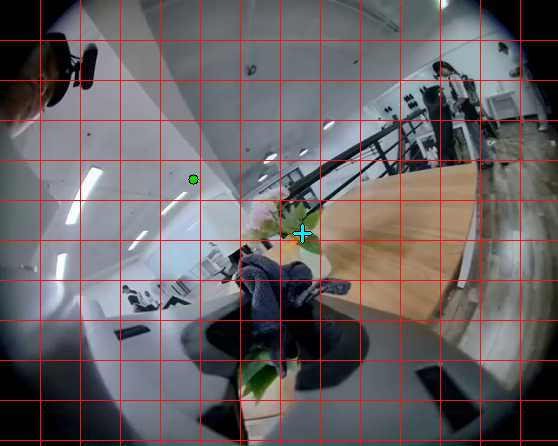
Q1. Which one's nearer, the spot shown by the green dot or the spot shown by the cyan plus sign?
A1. The spot shown by the cyan plus sign.

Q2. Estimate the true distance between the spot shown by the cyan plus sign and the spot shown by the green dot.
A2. 5.31 m.

